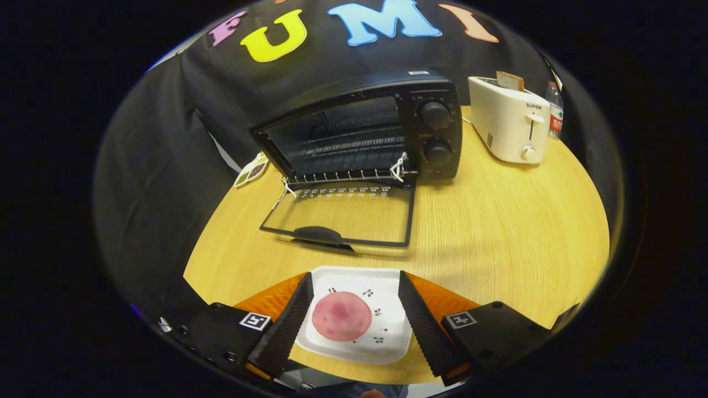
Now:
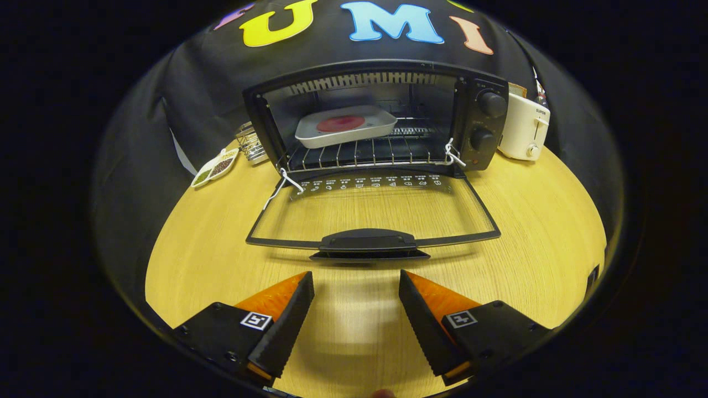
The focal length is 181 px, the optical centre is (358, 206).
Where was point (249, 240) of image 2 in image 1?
[261, 228]
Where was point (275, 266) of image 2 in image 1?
[278, 245]
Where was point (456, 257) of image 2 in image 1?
[388, 256]
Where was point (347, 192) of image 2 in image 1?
[331, 198]
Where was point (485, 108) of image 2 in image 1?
[423, 121]
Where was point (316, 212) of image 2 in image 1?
[308, 211]
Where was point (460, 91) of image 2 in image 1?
[401, 107]
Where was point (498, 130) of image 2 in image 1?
[453, 139]
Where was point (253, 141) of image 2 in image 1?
hidden
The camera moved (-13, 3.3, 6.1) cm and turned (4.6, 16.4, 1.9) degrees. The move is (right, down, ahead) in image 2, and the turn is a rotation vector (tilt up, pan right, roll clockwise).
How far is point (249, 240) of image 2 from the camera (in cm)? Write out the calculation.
Same point in image 1: (261, 228)
Lens distortion: too large to triangulate
Depth ≈ 16.6 cm
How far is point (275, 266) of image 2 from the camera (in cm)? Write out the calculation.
Same point in image 1: (278, 245)
Lens distortion: too large to triangulate
Depth ≈ 19.0 cm
